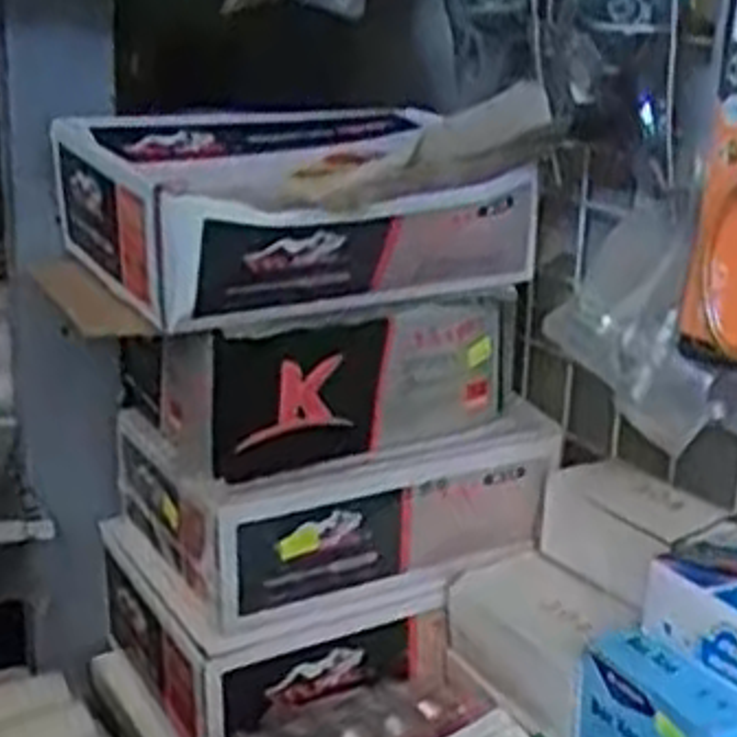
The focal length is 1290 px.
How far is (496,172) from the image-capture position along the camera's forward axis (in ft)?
2.199

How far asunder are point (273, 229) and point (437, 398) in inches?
6.60

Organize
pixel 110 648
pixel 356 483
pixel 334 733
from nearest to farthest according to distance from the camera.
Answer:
1. pixel 334 733
2. pixel 356 483
3. pixel 110 648

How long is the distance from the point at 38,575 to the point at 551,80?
1.393 feet

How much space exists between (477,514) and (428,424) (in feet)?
0.194

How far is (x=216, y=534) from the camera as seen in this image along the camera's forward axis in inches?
26.43

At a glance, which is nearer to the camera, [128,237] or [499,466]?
[128,237]

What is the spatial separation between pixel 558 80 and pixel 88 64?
0.274m

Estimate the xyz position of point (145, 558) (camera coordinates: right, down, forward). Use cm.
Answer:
(-13.0, 11.1, 75.6)

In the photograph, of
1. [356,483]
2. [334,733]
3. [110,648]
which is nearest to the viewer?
[334,733]

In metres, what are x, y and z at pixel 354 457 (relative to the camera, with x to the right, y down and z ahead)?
(-0.008, 0.049, 0.705)

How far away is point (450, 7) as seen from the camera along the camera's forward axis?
0.741 meters

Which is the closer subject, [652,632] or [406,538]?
[652,632]

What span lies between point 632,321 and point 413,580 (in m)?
0.194

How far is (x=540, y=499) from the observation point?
2.469 ft

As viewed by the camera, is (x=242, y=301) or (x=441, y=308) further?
(x=441, y=308)

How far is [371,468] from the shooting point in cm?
70.2

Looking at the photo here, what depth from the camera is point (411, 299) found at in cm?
69.2

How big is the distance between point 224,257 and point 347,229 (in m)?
0.065

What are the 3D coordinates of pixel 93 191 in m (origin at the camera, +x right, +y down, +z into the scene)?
(-0.149, -0.095, 0.706)

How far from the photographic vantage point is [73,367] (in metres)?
0.785

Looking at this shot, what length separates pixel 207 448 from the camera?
0.694 meters

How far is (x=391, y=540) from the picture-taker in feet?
2.347
